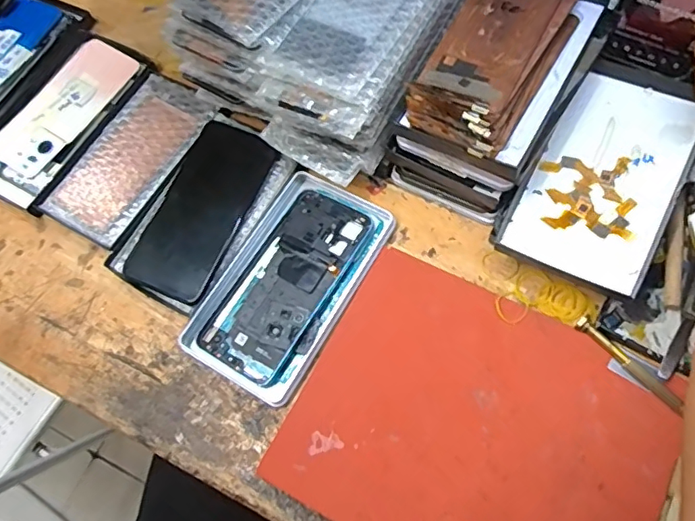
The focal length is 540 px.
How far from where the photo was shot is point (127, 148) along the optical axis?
501mm

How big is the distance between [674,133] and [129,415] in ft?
1.551

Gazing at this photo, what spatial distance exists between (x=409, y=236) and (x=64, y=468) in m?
0.940

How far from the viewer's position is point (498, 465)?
0.372 metres

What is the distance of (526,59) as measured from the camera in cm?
39.4

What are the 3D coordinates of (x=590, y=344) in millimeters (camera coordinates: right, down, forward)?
(182, 63, 397)

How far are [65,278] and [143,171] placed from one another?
0.116m

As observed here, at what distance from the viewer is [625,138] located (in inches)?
16.37

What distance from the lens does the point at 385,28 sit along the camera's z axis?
39.1cm

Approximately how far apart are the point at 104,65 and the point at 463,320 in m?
0.437

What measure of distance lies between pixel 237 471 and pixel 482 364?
0.650 feet

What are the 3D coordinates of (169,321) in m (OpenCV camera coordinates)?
(-0.148, 0.051, 0.448)

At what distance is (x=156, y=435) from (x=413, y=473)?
195 mm

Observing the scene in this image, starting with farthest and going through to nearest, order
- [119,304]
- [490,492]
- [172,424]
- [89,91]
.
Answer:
1. [89,91]
2. [119,304]
3. [172,424]
4. [490,492]

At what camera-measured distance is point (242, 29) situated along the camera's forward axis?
1.278 feet

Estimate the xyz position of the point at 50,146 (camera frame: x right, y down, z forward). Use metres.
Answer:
(-0.282, -0.109, 0.519)

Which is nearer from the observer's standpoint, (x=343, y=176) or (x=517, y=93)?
(x=517, y=93)

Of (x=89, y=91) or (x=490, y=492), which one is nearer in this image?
(x=490, y=492)

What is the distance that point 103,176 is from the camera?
1.606ft

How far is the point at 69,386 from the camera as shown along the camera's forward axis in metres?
0.432

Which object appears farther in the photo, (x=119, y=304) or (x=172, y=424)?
(x=119, y=304)

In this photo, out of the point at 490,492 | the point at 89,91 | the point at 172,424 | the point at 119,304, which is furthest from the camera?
the point at 89,91

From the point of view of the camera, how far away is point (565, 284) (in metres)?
0.421
